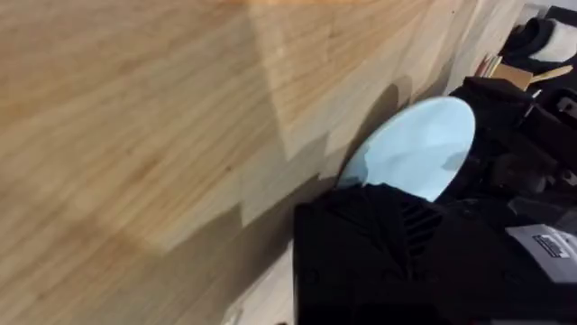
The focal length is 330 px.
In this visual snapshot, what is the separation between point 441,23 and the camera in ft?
0.721

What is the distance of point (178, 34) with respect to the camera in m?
0.064

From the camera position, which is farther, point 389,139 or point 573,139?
point 573,139

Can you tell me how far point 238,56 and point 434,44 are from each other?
19.8 cm

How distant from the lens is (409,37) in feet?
0.590

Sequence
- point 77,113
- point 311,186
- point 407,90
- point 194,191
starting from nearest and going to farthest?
point 77,113, point 194,191, point 311,186, point 407,90

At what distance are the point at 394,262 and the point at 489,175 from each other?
316mm

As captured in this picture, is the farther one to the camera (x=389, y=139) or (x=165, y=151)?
(x=389, y=139)

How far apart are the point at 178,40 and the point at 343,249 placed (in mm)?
105

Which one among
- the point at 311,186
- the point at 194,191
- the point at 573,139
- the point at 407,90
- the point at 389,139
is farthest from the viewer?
the point at 573,139

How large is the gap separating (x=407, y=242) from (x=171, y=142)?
11.4cm

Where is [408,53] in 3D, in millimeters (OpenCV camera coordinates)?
(72, -66, 192)

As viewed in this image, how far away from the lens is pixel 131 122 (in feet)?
0.212

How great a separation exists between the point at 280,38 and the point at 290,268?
0.480ft

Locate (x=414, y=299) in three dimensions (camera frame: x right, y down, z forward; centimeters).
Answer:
(4.0, 4.2, 10.3)

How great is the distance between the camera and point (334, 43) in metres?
0.115

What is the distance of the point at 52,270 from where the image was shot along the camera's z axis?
0.215 feet

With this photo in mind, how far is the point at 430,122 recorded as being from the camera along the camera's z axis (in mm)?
189

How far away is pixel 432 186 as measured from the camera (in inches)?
8.60

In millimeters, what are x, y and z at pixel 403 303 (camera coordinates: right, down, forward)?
(37, 43, 102)

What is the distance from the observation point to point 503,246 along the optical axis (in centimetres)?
13.8

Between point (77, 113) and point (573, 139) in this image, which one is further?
point (573, 139)

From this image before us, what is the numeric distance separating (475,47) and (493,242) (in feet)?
1.154
